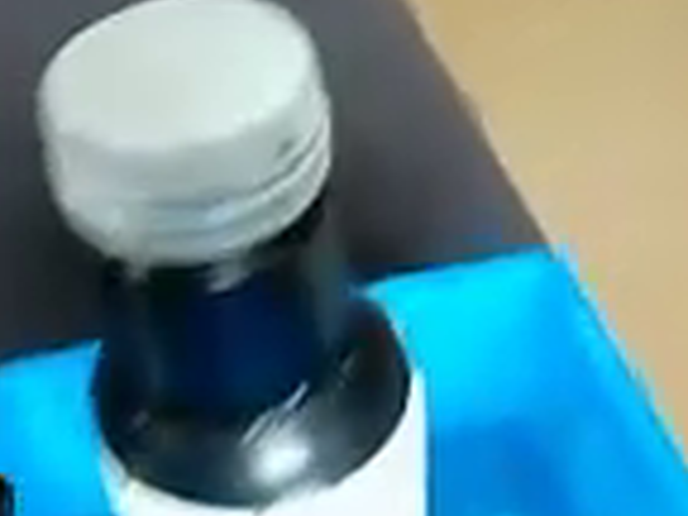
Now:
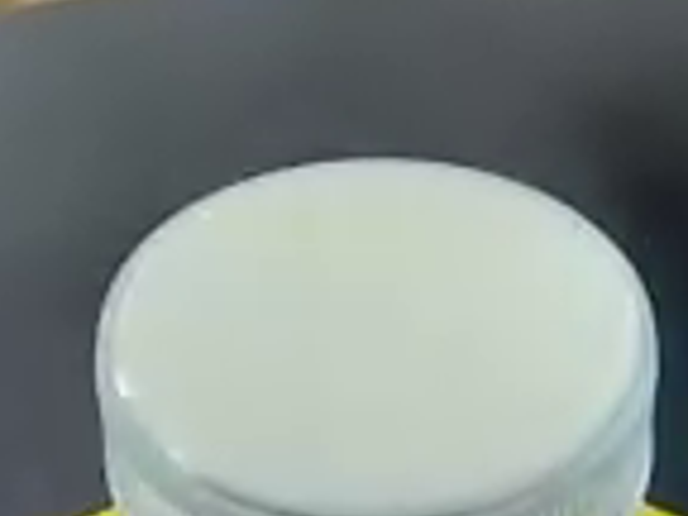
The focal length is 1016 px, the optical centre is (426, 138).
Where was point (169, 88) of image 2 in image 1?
out of view
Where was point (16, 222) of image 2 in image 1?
out of view
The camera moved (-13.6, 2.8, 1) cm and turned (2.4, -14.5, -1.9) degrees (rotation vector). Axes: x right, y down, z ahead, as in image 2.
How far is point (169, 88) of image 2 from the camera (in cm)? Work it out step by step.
In image 1: out of view, so can't triangulate
Depth by eye ≈ 54.3 cm
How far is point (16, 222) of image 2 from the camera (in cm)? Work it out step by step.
In image 1: out of view, so can't triangulate
Depth by eye ≈ 46.1 cm
